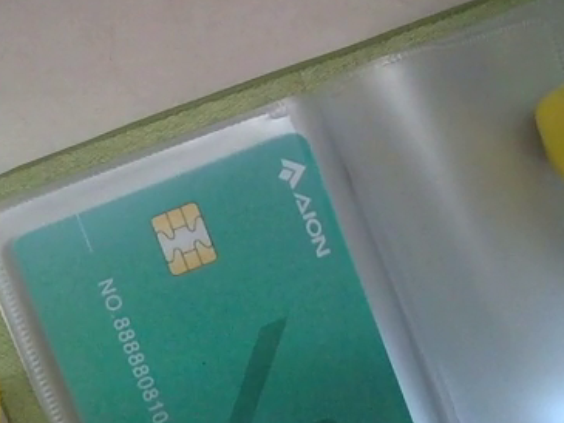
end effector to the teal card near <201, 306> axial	1.7 centimeters
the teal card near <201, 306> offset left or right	1.7 centimeters to the left
